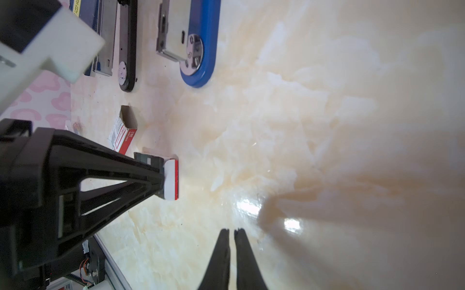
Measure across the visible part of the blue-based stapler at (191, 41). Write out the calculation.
Real size ≈ 4.1 cm
Opposite edges: (157, 39), (216, 44)
Size in the image = √((216 - 157)² + (44 - 39)²) = 59 px
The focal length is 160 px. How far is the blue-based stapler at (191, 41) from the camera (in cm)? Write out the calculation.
Distance = focal length × real size / size in the image = 160 × 4.1 / 59 = 11.1 cm
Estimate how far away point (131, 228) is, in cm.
23.7
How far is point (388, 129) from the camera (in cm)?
6.7
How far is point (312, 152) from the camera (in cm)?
8.5
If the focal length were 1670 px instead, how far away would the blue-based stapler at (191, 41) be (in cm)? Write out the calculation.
Distance = focal length × real size / size in the image = 1670 × 4.1 / 59 = 116.1 cm
